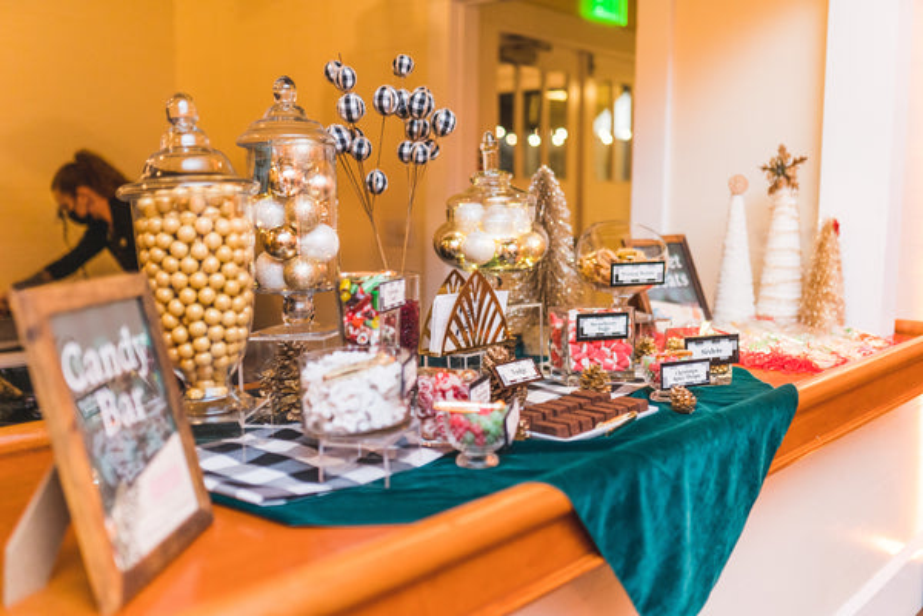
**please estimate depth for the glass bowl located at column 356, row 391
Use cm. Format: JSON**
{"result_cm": 141.7}

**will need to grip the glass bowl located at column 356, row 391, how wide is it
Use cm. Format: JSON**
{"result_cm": 14.0}

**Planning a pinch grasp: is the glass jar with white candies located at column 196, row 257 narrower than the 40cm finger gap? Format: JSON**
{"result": true}

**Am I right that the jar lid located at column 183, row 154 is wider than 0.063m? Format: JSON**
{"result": true}

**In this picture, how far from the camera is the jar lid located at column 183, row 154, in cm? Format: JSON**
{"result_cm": 159.2}

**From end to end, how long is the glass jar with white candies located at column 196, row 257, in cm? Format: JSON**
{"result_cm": 43.1}

